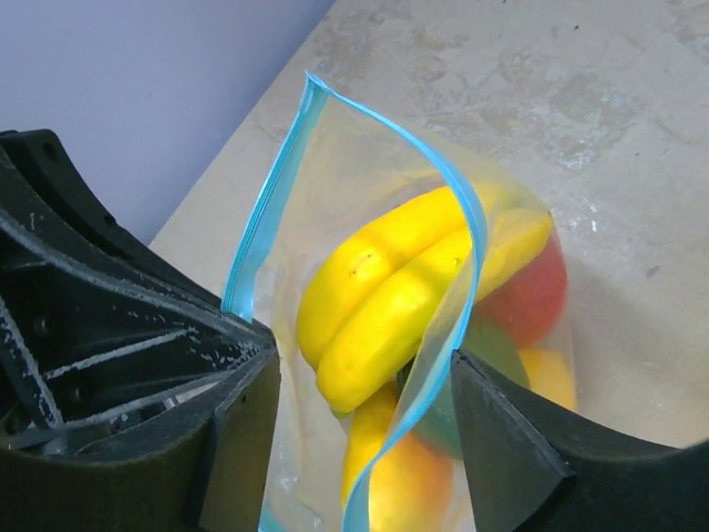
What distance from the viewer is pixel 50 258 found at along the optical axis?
0.510 ft

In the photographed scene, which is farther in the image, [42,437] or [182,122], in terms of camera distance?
[182,122]

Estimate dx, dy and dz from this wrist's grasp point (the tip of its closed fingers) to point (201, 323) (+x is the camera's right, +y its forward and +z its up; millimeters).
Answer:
(-60, 32, 7)

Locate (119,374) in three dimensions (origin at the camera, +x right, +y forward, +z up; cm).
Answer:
(-8.9, 18.4, -4.1)

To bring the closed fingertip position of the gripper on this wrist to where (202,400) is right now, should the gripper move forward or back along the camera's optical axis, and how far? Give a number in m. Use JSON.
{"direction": "back", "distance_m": 0.048}

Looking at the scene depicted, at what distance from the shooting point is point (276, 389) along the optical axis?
0.457 ft

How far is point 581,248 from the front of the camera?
35.9 centimetres

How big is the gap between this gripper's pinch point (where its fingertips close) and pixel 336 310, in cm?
9.0

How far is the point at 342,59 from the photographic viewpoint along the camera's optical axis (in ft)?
1.81

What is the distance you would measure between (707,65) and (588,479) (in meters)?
0.42

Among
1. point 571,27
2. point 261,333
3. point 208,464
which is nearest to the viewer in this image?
point 208,464

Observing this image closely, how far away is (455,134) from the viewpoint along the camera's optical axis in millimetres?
446

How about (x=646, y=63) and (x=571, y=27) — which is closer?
(x=646, y=63)

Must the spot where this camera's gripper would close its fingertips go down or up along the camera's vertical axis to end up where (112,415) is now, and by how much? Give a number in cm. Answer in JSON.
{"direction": "down", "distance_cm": 2.7}

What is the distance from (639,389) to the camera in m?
0.31

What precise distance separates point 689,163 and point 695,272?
8.3cm

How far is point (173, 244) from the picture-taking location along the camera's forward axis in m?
0.60

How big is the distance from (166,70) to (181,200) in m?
0.17

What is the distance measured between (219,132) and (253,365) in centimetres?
55.9

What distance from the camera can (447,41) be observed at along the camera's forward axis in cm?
48.7

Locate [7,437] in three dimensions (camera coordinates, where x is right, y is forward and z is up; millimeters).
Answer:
(-116, 163, -57)

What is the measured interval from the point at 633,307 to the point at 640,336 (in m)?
0.02

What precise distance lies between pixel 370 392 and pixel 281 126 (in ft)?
1.37

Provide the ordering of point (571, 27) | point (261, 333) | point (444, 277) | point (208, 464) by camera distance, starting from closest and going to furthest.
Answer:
point (208, 464) → point (261, 333) → point (444, 277) → point (571, 27)

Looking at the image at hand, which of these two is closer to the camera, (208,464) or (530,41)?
(208,464)

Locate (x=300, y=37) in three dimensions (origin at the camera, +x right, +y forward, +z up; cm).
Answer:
(-6.9, 61.9, 29.2)

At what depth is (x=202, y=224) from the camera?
0.58 meters
